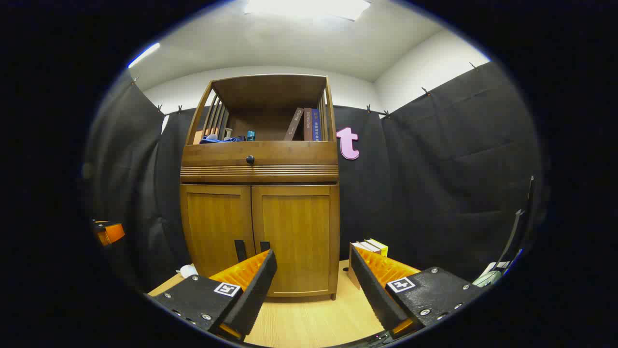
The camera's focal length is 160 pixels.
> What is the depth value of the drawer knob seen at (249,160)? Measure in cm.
45.1 centimeters
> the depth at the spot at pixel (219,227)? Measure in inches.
16.5 inches
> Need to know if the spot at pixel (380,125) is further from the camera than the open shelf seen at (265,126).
yes
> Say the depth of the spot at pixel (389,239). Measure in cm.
110.1 centimeters
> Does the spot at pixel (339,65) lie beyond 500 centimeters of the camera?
no
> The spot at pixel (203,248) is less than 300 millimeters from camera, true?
no
